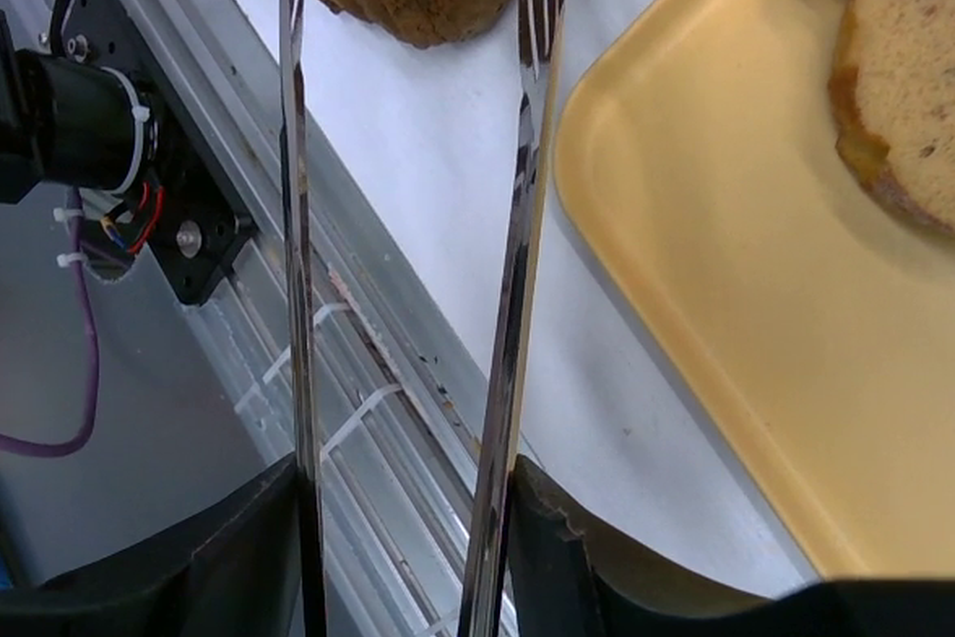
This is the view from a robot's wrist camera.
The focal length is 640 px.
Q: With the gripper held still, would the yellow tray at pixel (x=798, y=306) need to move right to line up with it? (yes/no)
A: No.
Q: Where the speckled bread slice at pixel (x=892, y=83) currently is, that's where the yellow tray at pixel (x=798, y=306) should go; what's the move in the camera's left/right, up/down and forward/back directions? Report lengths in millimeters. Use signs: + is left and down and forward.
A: -1, -48, -39
